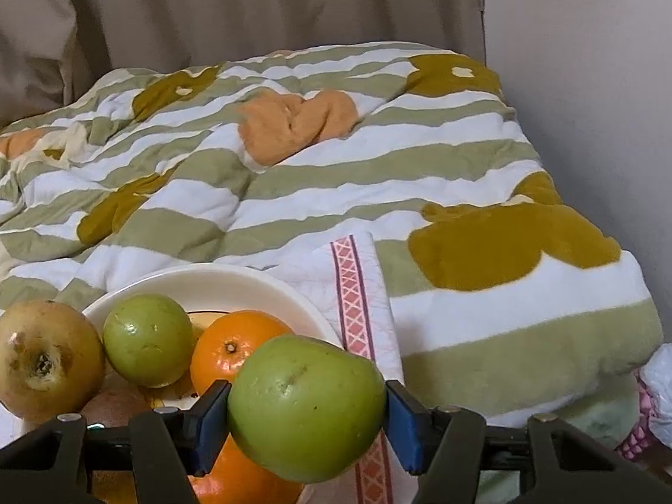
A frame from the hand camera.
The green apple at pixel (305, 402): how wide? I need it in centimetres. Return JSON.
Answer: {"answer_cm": 4.2}
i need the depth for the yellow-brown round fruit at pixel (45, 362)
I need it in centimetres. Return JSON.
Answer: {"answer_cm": 19.4}
